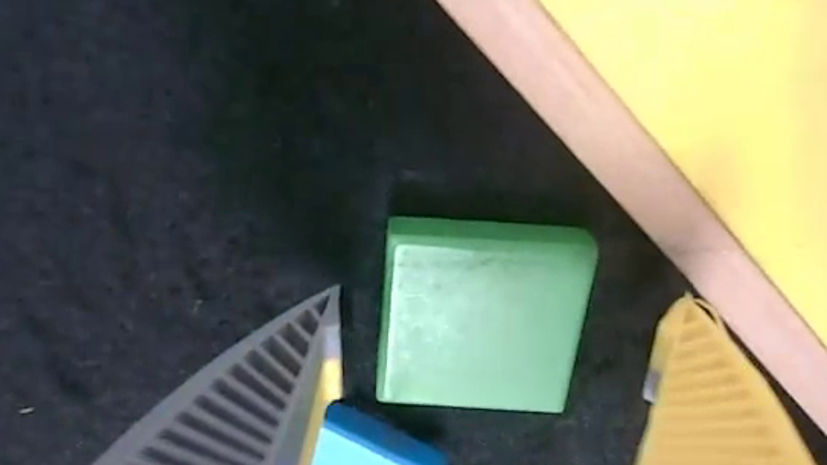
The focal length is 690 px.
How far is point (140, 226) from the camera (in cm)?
12.1
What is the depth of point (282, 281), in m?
0.126
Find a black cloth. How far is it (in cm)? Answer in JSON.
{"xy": [140, 119], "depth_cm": 11.3}
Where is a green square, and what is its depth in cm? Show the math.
Position in the image: (485, 314)
Edges: (381, 309), (584, 321)
Size in the image = √((584 - 381)² + (321 - 309)²) = 203 px
True size ≈ 3.5 cm
Distance from the camera = focal length · true size / size in the image = 690 · 3.5 / 203 = 11.9 cm
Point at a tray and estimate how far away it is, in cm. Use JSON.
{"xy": [597, 134], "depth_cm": 10.9}
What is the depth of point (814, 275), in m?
0.123
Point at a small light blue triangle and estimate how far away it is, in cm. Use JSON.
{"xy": [370, 455], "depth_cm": 13.1}
